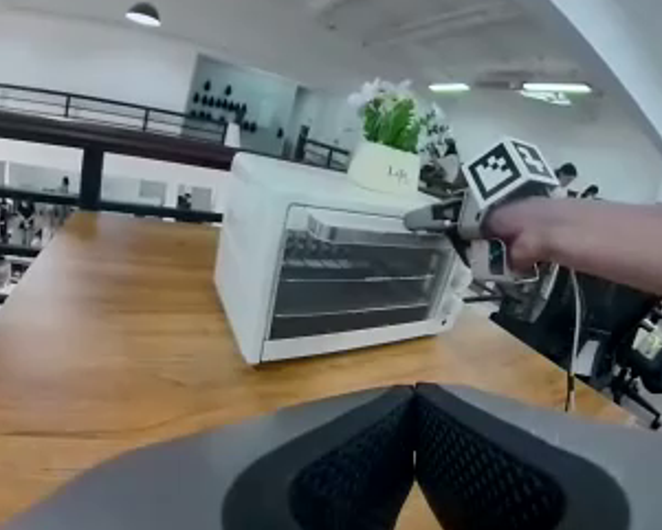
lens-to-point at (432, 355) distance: 2.1 ft
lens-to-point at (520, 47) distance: 12.6 ft
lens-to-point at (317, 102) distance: 20.3 ft
